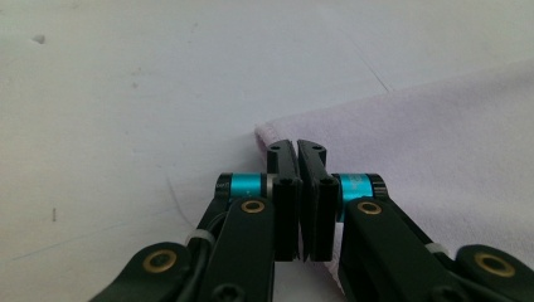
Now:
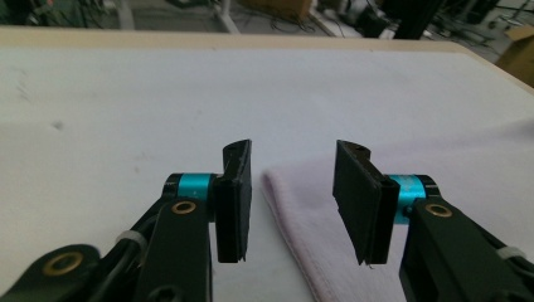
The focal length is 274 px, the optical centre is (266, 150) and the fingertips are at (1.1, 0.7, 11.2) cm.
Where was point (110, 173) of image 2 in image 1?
[107, 89]
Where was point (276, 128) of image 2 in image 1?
[281, 46]
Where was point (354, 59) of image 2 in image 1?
out of view
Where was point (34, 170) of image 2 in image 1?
[25, 86]
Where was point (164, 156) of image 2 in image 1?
[163, 72]
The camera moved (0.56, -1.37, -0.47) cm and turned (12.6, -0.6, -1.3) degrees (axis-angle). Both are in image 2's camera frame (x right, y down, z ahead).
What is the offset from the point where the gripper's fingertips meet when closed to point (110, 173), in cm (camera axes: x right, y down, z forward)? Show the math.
In image 1: (107, 89)
Lens distortion: small
With the camera's turn undone = (107, 89) rotated by (-12.6, 0.6, 1.3) degrees = (115, 147)
Parallax in y = 147 - 173 = -26 px
Pixels from centre = 147 - 150 = -3 px
Depth = (focal length * move down - pixels from centre * move ahead) / parallax = (274 * (-1.37) - (-3) * (-0.47)) / (-26) = (-375.38 - 1.41) / (-26) = -376.79 / (-26) = 14.5 cm
Right of the camera = (x - centre x) * depth / focal length = (110 - 266) * 14.5 / 274 = -8.3 cm
Down from the camera = (y - centre y) * depth / focal length = (173 - 150) * 14.5 / 274 = 1.2 cm
From the fingertips = (right, down, depth) - fingertips = (-8.3, 1.2, 14.5) - (1.1, 0.7, 11.2) = (-9.4, 0.5, 3.3) cm
Would the fingertips close on that exact spot? no
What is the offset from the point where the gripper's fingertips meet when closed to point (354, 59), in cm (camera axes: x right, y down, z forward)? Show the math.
In image 1: out of view, so can't triangulate
Depth by eye: about 31.4 cm
Right of the camera = (x - centre x) * depth / focal length = (354 - 266) * 31.4 / 274 = 10.1 cm
Down from the camera = (y - centre y) * depth / focal length = (59 - 150) * 31.4 / 274 = -10.4 cm
From the fingertips = (right, down, depth) - fingertips = (10.1, -10.4, 31.4) - (1.1, 0.7, 11.2) = (9.0, -11.1, 20.2) cm
Would the fingertips close on that exact spot? no
